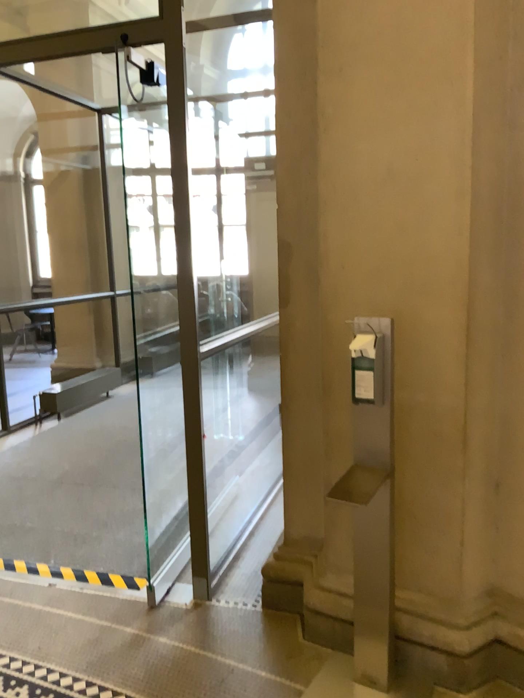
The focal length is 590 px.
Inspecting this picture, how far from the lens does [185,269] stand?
98.5 inches

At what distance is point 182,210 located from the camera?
7.98 ft

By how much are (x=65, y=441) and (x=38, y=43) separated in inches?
130

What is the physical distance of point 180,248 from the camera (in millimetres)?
2484

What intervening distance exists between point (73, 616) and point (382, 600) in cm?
140

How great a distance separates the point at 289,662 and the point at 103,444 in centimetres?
299

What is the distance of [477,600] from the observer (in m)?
2.17

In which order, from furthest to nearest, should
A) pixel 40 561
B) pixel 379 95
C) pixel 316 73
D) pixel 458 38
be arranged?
pixel 40 561 → pixel 316 73 → pixel 379 95 → pixel 458 38

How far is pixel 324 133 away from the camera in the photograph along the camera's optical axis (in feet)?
6.91

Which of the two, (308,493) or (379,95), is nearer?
(379,95)

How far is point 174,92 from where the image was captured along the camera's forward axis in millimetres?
2395

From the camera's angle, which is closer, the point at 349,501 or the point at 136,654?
the point at 349,501

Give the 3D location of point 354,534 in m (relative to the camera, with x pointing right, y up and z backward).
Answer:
(0.32, -0.65, -2.03)

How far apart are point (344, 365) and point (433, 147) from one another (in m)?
0.80

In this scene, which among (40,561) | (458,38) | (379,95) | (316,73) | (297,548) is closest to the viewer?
(458,38)

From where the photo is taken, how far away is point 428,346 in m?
2.04

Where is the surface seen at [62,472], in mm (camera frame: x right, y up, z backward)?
(-1474, -919, -4309)

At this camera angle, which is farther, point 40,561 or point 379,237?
point 40,561

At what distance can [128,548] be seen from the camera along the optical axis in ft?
10.4

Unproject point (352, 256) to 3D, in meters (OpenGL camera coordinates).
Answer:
(0.33, 0.33, -2.14)

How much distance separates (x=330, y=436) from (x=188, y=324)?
0.77 metres

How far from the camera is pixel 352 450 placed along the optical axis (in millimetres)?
2039

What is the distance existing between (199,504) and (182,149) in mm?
1535
